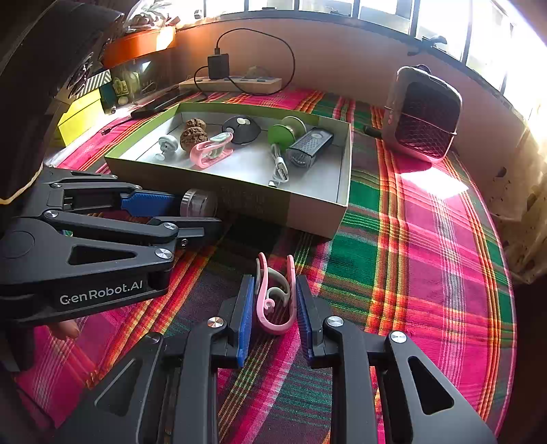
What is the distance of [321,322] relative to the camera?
7.7 cm

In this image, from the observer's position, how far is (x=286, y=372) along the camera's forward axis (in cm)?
9.7

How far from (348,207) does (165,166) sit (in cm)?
15.7

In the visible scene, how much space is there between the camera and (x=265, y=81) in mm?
372

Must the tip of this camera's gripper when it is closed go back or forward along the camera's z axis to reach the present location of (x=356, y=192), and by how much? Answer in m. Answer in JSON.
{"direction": "forward", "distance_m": 0.060}

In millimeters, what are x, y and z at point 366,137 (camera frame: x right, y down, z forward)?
(143, -139, 273)

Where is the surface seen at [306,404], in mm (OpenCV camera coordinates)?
(19, 96, 84)

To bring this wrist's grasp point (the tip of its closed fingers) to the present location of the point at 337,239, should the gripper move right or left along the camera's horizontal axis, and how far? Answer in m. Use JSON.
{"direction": "right", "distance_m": 0.048}

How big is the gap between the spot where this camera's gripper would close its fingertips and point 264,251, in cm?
2.7

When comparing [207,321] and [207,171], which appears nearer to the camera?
[207,321]

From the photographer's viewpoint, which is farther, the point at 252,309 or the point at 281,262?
the point at 281,262

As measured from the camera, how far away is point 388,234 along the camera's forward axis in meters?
0.157

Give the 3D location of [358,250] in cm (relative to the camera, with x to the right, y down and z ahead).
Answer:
(6.5, 1.6, 14.9)

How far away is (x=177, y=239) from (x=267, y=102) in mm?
331

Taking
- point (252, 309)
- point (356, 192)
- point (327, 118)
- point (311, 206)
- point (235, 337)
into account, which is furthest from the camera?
point (327, 118)

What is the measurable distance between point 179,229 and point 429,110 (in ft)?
1.017

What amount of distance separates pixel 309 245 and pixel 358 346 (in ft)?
0.306

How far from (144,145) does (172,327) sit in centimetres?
22.2

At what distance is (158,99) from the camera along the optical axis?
1.173 ft

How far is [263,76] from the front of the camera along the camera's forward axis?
42.2cm

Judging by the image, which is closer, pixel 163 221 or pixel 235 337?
pixel 235 337

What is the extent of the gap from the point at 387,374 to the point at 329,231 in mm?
107

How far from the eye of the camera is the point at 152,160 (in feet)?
0.690

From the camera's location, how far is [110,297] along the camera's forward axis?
0.180 ft

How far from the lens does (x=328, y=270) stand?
0.137 metres

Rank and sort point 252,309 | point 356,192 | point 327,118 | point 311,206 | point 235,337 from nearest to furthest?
1. point 235,337
2. point 252,309
3. point 311,206
4. point 356,192
5. point 327,118

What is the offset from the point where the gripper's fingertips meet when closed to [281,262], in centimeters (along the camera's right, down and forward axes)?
(0.5, -1.4, 1.1)
